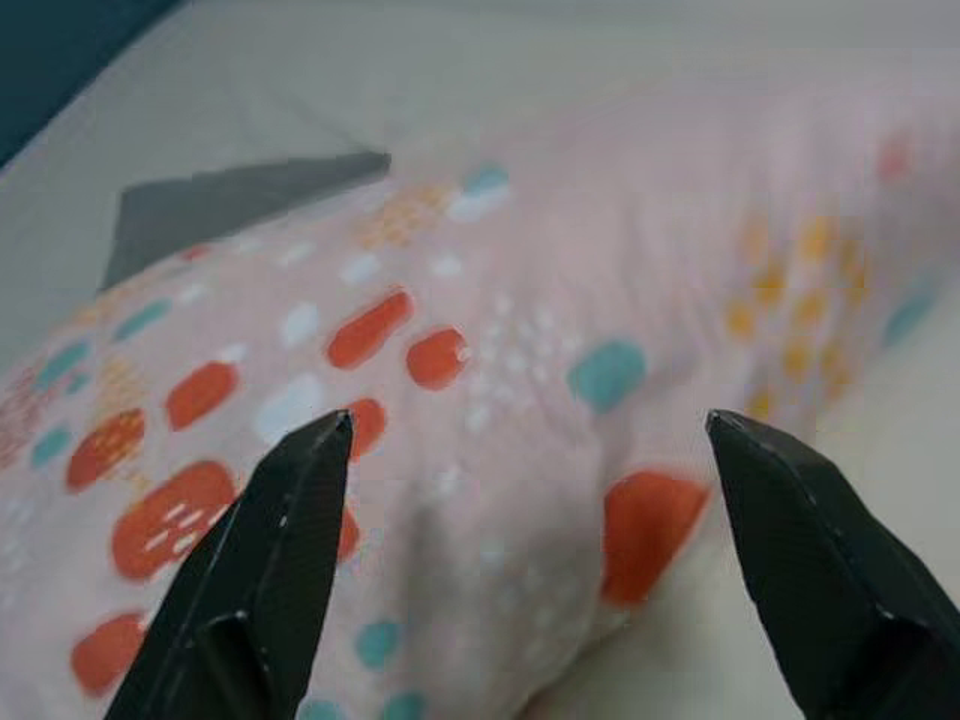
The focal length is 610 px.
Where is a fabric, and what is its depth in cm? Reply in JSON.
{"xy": [531, 321], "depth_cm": 22.9}
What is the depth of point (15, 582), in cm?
20.2
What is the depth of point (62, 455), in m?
0.229
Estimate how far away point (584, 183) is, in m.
0.274
